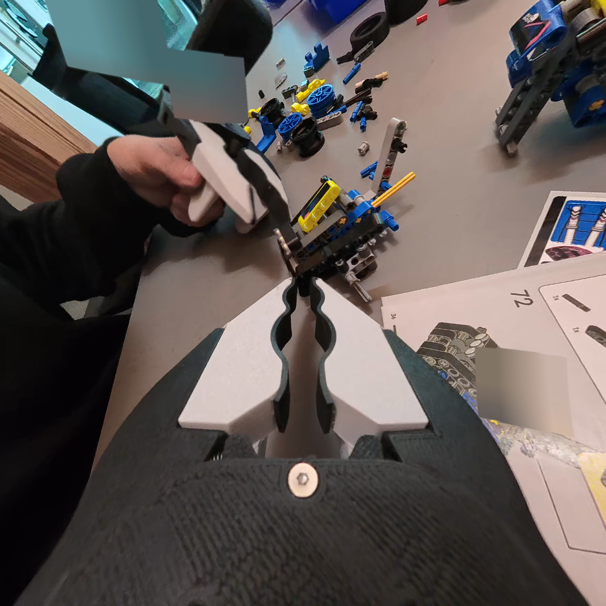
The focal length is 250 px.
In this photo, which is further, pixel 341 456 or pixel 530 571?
pixel 341 456

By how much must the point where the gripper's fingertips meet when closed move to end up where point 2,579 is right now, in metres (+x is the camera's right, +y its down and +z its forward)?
(-0.225, 0.221, 0.037)

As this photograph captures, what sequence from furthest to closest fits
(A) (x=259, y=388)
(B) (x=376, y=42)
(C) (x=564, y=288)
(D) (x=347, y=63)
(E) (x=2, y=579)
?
(D) (x=347, y=63) > (B) (x=376, y=42) > (E) (x=2, y=579) > (C) (x=564, y=288) > (A) (x=259, y=388)

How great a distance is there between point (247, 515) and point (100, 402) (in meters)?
0.303

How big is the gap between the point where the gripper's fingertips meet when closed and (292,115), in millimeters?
239

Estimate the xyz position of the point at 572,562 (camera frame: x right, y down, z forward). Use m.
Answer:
(0.079, 0.077, 0.075)

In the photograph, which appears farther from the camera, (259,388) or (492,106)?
(492,106)

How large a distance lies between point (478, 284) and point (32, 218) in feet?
1.363

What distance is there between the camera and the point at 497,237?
13.9cm

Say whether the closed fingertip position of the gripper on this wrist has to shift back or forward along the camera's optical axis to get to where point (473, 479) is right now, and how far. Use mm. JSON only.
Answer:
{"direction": "back", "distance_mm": 99}

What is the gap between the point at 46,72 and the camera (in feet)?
3.123

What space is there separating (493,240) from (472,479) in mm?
131

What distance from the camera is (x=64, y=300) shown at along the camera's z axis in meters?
0.319

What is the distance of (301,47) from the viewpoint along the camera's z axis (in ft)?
1.307

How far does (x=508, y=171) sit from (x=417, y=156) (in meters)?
0.063

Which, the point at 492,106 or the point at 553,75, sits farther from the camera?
the point at 492,106

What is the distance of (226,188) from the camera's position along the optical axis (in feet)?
0.543

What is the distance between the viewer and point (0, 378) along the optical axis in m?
0.209

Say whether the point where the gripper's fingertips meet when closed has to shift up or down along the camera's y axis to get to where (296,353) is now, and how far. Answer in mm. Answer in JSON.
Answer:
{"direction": "down", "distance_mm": 49}

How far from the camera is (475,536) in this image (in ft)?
0.140

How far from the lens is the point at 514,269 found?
0.129 meters

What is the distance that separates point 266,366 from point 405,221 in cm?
14.5

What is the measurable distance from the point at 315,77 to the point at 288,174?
6.81 inches

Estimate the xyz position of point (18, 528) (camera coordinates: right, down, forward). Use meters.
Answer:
(-0.217, 0.172, 0.193)

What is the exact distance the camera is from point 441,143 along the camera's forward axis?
0.184 meters

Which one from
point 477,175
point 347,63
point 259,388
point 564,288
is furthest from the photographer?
point 347,63

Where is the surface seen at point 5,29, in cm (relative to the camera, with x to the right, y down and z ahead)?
(-307.3, -282.6, 262.4)
